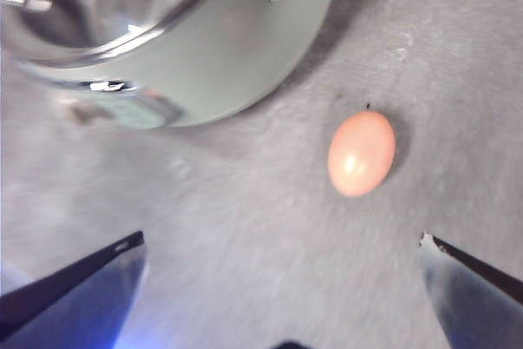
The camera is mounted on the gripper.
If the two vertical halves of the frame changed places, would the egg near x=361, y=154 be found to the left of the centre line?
yes
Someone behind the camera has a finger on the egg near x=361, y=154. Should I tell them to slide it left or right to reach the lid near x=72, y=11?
left
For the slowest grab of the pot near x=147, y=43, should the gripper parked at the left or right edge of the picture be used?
right
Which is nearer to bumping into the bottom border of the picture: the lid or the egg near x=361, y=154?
the egg
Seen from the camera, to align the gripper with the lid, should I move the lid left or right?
right
